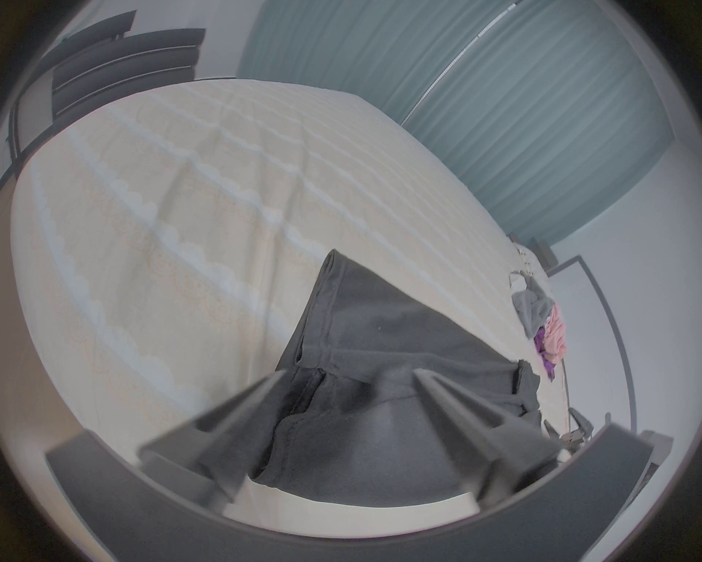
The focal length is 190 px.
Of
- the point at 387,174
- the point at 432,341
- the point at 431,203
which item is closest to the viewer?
the point at 432,341

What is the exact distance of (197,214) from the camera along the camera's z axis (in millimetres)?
123

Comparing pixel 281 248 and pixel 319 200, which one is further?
pixel 319 200

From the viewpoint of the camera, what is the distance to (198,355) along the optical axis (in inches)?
3.49

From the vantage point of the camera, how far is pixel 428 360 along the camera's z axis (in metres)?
0.165

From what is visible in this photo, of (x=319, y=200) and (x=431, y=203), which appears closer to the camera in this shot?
(x=319, y=200)

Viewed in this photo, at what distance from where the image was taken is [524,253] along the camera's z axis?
3.503 feet

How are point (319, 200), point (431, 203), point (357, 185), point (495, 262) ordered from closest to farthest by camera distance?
point (319, 200) < point (357, 185) < point (431, 203) < point (495, 262)

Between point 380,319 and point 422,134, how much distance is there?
1.564m

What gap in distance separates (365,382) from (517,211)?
1.905 metres

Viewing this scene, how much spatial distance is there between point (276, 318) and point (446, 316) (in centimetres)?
21.6

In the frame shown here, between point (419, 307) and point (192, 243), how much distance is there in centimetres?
21.6

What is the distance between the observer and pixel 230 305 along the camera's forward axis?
0.114 meters

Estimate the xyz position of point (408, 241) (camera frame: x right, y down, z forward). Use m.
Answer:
(0.086, -0.059, 0.270)

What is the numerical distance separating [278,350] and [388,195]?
0.964ft

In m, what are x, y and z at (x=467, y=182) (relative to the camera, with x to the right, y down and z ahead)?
(0.927, -0.788, 1.251)

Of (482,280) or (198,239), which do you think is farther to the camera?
(482,280)

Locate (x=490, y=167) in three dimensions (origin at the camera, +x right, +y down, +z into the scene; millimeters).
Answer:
(1059, -864, 1097)

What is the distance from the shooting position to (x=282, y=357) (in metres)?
0.118

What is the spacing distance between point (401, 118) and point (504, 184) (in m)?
0.942

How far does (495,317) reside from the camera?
0.338m

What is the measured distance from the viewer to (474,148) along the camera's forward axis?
105.6 cm

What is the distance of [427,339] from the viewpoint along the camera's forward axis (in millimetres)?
183
